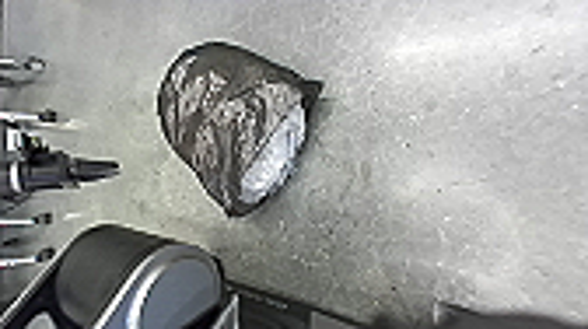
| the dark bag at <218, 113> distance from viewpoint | 61 centimetres |
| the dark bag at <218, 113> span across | 32 centimetres |
